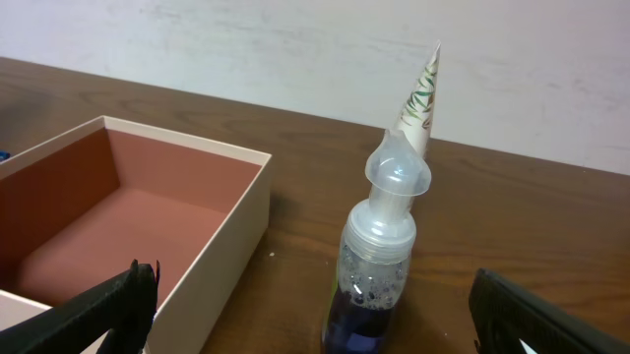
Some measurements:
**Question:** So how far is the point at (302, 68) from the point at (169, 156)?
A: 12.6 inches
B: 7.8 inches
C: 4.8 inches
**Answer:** A

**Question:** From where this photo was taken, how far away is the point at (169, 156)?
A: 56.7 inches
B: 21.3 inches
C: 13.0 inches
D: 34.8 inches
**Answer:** C

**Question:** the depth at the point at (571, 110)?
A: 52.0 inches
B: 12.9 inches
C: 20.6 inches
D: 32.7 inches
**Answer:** C

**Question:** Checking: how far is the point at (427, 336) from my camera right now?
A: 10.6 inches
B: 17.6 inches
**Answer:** A

